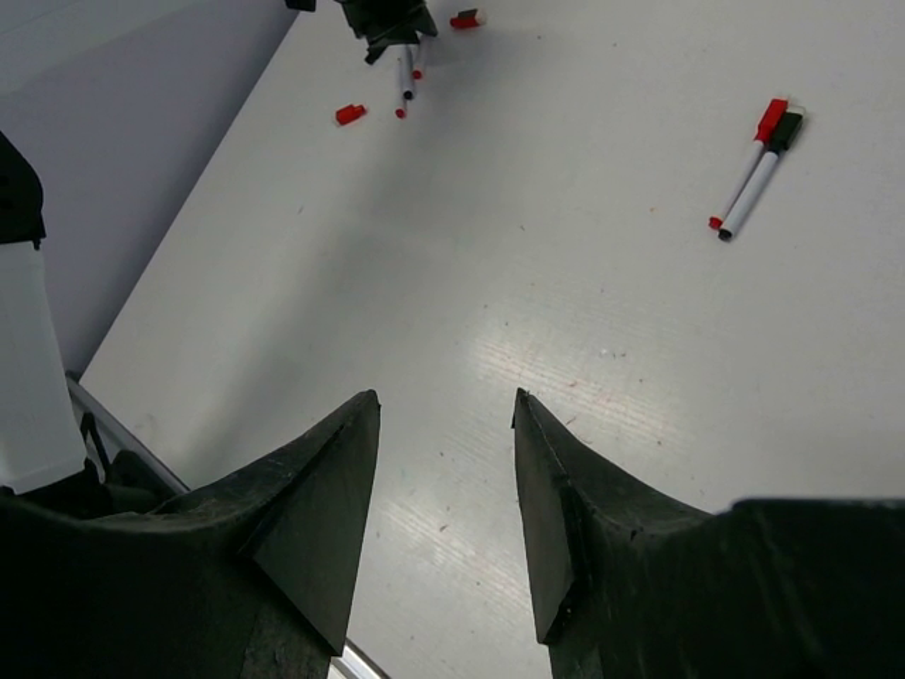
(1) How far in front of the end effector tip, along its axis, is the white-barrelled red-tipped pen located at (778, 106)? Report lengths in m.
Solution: 0.31 meters
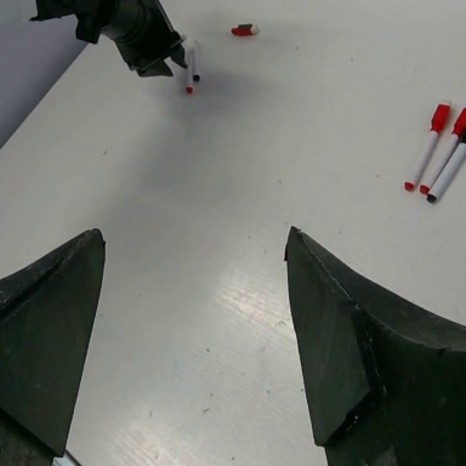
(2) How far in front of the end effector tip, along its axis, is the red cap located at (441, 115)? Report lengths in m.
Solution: 0.30 meters
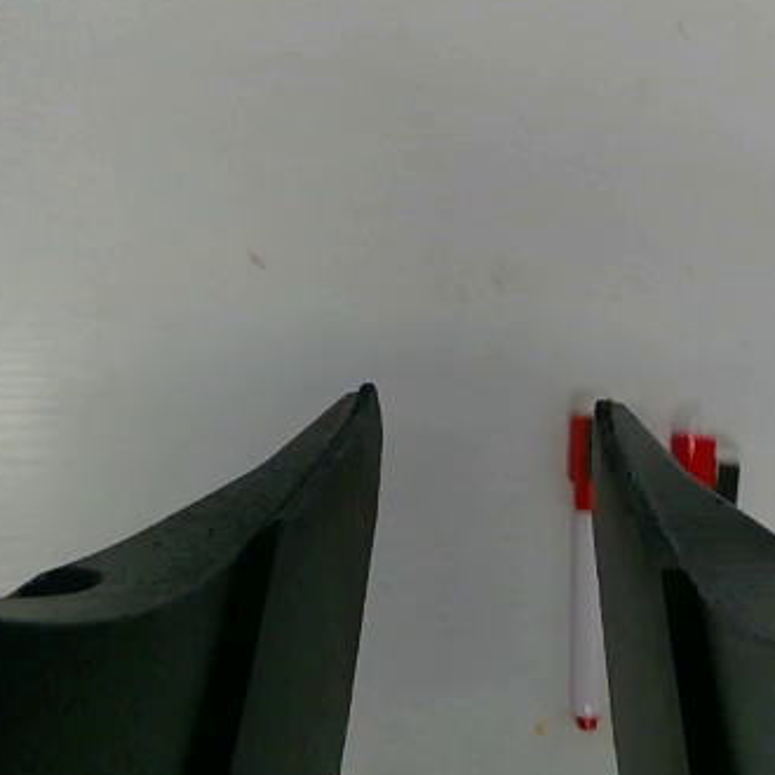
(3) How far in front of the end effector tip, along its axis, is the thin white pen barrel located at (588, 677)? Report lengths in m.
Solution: 0.02 meters
